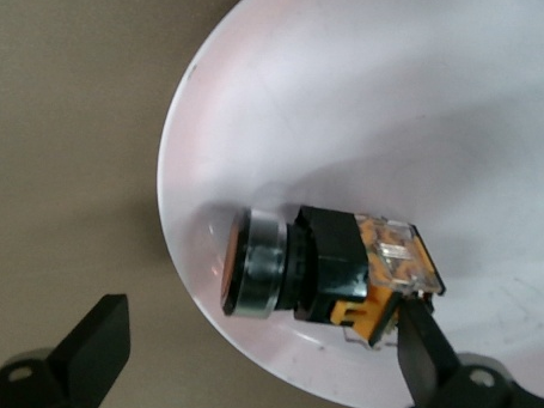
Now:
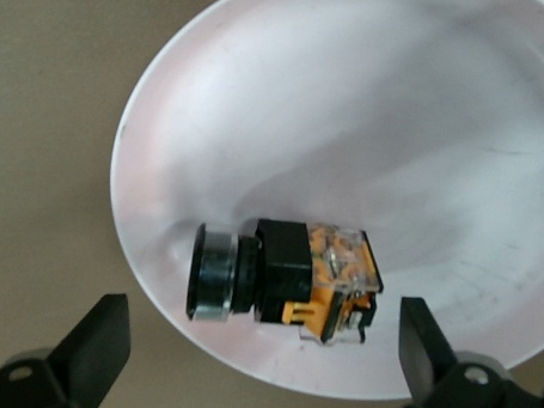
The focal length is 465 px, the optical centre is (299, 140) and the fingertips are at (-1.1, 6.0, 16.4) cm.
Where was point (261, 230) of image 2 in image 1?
[305, 217]
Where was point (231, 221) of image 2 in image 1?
[279, 205]
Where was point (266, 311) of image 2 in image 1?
[315, 310]
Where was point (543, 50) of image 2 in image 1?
out of view
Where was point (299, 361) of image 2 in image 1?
[319, 362]
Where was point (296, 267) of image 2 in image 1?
[352, 262]
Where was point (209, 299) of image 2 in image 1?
[253, 294]
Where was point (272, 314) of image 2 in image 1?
[320, 312]
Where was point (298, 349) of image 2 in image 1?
[319, 349]
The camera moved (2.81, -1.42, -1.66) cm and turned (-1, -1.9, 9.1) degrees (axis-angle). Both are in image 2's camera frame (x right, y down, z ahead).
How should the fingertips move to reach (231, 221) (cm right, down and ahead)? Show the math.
Same point in image 1: (279, 205)
Lens distortion: small
Corrected for the turn = (279, 205) rotated by (1, 1.9, -9.1) degrees = (304, 198)
Disparity in x = 304 − 231 = 73 px
Pixels from centre = 304 − 299 = 5 px
Depth = (focal length × move right − pixels from centre × move ahead) ÷ disparity = (465 × 2.81 − 5 × (-1.66)) ÷ 73 = (1306.65 − (-8.3)) ÷ 73 = 1314.95 ÷ 73 = 18.0 cm
Right of the camera = (x − centre x) × depth ÷ focal length = (231 − 299) × 18.0 ÷ 465 = -2.6 cm
Down from the camera = (y − centre y) × depth ÷ focal length = (221 − 140) × 18.0 ÷ 465 = 3.1 cm
From the fingertips = (right, down, depth) − fingertips = (-2.6, 3.1, 18.0) − (-1.1, 6.0, 16.4) = (-1.5, -2.9, 1.6) cm
Between the fingers? no
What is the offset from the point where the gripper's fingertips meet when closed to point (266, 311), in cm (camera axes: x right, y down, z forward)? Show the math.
Same point in image 1: (315, 310)
Lens distortion: small
Corrected for the turn = (315, 310) rotated by (1, 1.9, -9.1) degrees = (356, 295)
Disparity in x = 356 − 266 = 90 px
Pixels from centre = 356 − 299 = 57 px
Depth = (focal length × move right − pixels from centre × move ahead) ÷ disparity = (465 × 2.81 − 57 × (-1.66)) ÷ 90 = (1306.65 − (-94.62)) ÷ 90 = 1401.27 ÷ 90 = 15.6 cm
Right of the camera = (x − centre x) × depth ÷ focal length = (266 − 299) × 15.6 ÷ 465 = -1.1 cm
Down from the camera = (y − centre y) × depth ÷ focal length = (311 − 140) × 15.6 ÷ 465 = 5.7 cm
From the fingertips = (right, down, depth) − fingertips = (-1.1, 5.7, 15.6) − (-1.1, 6.0, 16.4) = (0.0, -0.3, -0.8) cm
Between the fingers? yes
